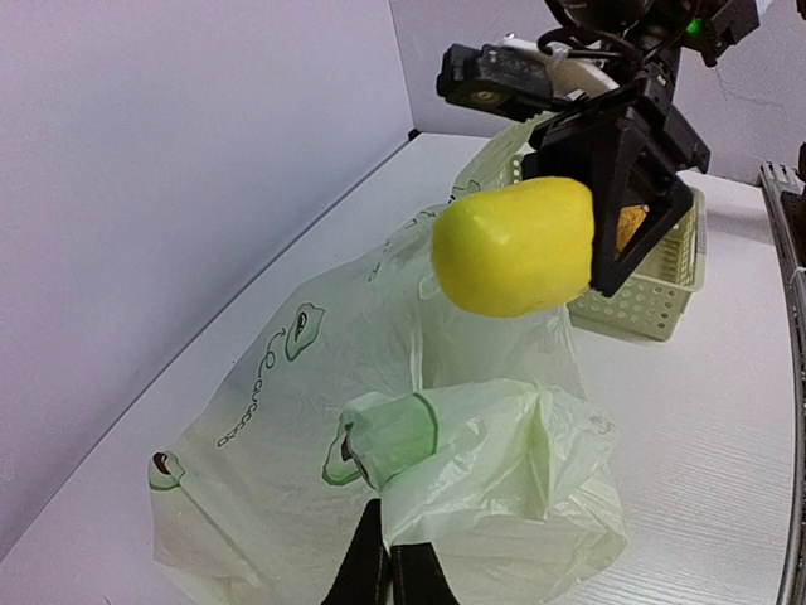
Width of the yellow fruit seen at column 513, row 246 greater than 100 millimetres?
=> No.
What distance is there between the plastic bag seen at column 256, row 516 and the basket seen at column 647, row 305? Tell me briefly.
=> roughly 422 millimetres
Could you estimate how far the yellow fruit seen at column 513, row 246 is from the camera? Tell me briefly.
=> Around 159 millimetres.
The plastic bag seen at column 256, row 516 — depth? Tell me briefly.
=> It's about 342 millimetres away.
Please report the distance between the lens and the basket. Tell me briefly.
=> It's 370 millimetres away.
